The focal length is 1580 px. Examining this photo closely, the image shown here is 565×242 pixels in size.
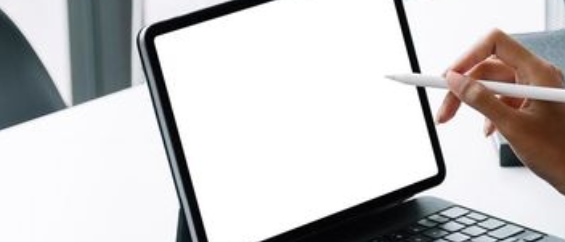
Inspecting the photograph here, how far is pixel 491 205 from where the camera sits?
4.80 ft

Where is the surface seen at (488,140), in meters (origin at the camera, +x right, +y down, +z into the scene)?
(0.22, 0.02, 1.64)

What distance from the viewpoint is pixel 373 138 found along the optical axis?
4.54 ft

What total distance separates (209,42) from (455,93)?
208 millimetres

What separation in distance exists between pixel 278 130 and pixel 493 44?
208 mm

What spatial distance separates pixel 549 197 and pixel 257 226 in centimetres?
32

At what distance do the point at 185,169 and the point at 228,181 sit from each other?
0.14ft

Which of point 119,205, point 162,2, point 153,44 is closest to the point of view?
point 153,44

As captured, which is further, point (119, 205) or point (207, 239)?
point (119, 205)

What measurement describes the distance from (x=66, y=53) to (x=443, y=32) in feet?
4.25

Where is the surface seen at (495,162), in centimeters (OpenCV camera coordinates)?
(21, 4, 158)

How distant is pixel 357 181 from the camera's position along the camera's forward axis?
1374 mm

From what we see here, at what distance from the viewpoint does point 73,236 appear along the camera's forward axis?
1.44 m

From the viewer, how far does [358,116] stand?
54.1 inches

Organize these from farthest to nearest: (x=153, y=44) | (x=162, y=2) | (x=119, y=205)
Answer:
(x=162, y=2) → (x=119, y=205) → (x=153, y=44)

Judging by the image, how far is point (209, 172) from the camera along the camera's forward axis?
4.23ft

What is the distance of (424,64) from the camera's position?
1.86 metres

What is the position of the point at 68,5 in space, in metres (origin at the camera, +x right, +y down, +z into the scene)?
(-0.41, -0.22, 3.01)

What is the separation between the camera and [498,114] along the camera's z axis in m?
1.30

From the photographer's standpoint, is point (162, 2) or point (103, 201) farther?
point (162, 2)

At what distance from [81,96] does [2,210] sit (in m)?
1.60

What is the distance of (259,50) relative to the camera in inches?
52.0
